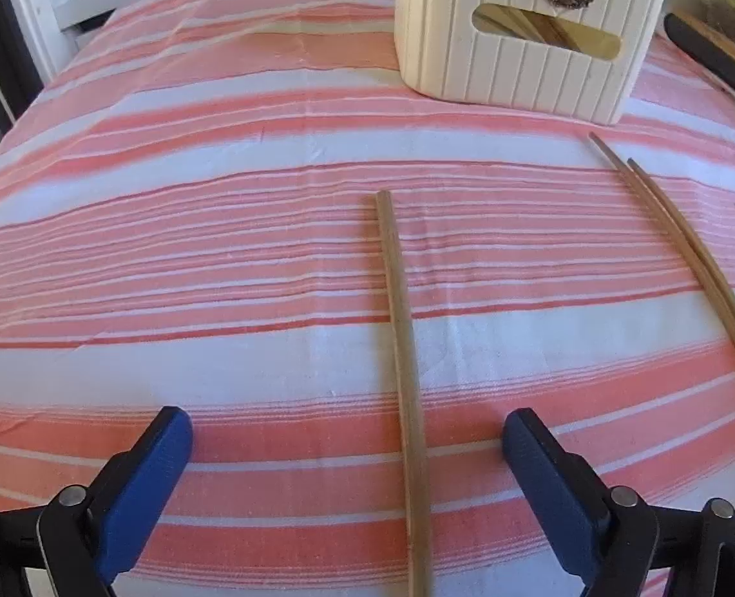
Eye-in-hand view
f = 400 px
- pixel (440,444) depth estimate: 0.11 metres
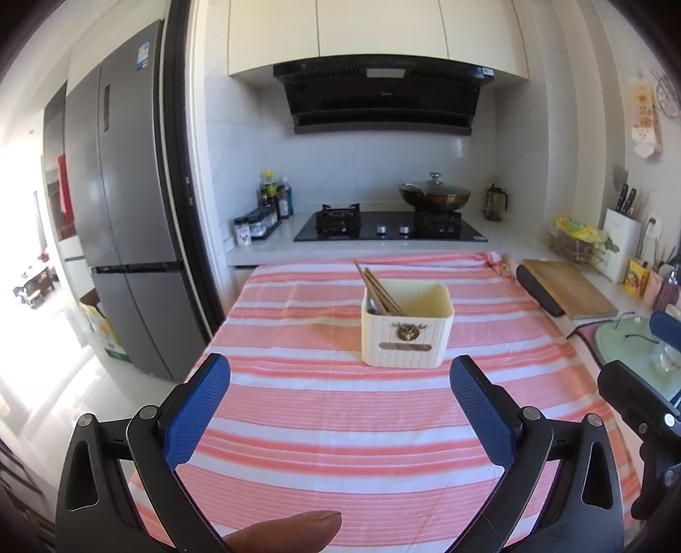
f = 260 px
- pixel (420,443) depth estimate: 0.33 metres
